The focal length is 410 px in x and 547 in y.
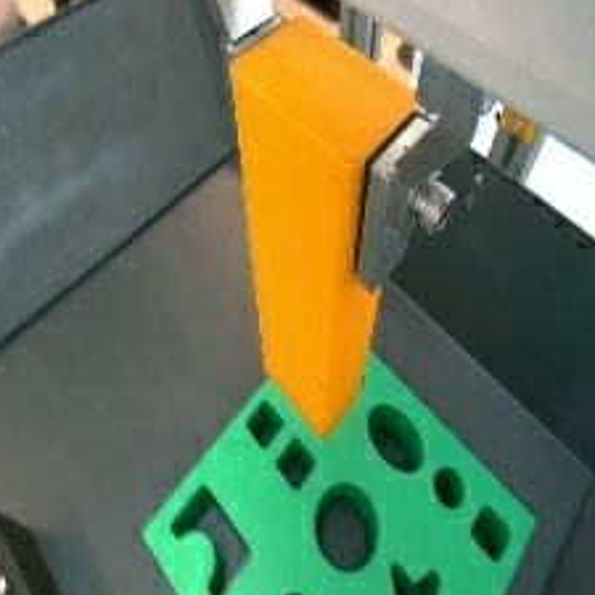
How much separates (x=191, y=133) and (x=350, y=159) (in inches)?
20.12

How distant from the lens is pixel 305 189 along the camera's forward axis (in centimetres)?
12.5

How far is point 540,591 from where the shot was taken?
1.192ft

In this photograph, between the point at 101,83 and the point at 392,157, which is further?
the point at 101,83

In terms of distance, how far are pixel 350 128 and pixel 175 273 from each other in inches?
16.99

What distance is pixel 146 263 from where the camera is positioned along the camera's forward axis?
1.697 feet

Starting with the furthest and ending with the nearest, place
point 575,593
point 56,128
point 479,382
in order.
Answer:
1. point 56,128
2. point 479,382
3. point 575,593

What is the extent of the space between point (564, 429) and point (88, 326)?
521mm

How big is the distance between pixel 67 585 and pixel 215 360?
20.4 cm

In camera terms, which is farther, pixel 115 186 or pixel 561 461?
pixel 115 186

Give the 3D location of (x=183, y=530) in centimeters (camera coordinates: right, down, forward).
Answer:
(-10.1, 15.5, 36.4)

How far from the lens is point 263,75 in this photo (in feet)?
0.401

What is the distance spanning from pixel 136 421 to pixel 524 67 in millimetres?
436

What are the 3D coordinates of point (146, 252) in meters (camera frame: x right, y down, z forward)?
(-0.193, -0.043, 0.525)

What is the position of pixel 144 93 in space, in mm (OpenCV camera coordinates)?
(-202, -202, 537)

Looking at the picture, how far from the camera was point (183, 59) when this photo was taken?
0.558 meters

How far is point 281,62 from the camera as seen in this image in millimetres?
125

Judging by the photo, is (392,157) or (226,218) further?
(226,218)

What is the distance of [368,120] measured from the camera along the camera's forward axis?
0.113m

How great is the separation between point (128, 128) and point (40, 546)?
371 mm

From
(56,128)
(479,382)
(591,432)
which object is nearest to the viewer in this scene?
(591,432)

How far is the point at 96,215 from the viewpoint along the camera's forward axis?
1.685 feet

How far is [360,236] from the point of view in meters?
0.128
